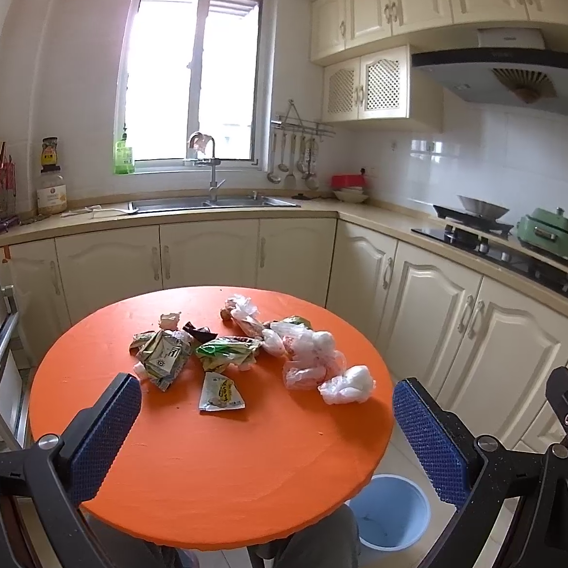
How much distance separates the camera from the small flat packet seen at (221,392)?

0.379 metres.

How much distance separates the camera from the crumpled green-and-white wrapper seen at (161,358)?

0.395 metres.

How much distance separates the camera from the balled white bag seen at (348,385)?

0.371 metres.

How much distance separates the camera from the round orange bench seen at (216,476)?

0.270 metres.

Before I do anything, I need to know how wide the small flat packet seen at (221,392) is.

0.050 metres.

